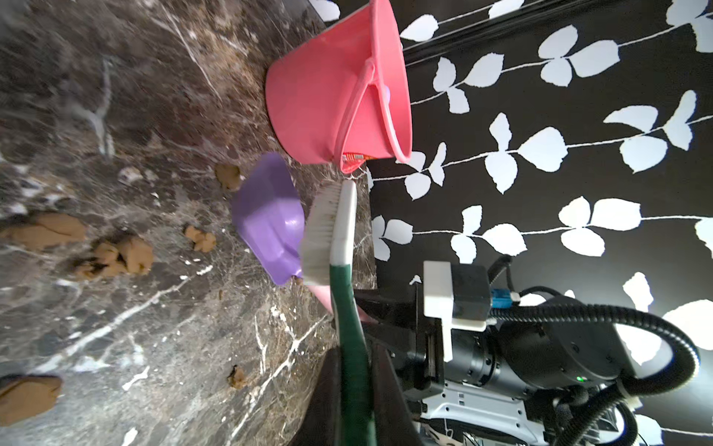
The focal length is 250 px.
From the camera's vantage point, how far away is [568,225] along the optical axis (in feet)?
2.069

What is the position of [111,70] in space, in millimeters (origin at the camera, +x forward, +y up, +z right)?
(196, 107, -187)

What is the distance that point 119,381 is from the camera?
0.185 meters

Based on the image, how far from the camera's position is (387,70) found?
0.423 meters

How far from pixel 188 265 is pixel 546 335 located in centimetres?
31.3

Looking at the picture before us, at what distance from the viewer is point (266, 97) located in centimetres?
35.5

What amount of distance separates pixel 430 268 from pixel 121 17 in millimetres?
315

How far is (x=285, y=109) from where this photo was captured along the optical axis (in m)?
0.339

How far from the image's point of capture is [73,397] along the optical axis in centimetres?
16.3

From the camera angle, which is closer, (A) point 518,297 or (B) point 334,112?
(A) point 518,297

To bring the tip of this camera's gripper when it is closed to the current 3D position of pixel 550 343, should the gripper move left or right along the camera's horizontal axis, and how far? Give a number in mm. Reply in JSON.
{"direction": "right", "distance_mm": 153}

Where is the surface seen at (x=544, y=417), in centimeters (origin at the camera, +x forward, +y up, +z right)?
(24.4, -18.3, 19.0)

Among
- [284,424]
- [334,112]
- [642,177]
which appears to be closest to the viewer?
[334,112]

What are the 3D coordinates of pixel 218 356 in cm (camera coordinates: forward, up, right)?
(25.9, -13.6, -13.7)

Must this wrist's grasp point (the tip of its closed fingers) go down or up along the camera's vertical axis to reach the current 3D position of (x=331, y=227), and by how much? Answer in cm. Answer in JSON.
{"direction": "up", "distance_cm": 4.5}

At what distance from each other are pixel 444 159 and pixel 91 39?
733 millimetres

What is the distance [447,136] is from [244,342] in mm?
705

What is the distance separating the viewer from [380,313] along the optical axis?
27.2cm

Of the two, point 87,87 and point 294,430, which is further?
point 294,430

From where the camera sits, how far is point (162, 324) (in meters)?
0.214

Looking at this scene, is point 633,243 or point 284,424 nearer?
point 284,424

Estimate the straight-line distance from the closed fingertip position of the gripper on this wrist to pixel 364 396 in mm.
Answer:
20

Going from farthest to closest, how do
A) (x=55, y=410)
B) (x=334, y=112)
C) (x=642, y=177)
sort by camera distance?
(x=642, y=177) → (x=334, y=112) → (x=55, y=410)

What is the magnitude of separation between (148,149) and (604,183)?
876mm

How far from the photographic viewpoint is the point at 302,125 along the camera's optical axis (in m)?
0.335

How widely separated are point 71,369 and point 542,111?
2.967 feet

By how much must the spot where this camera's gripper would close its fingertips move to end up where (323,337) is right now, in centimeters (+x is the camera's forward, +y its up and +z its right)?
(35.5, -15.3, -4.9)
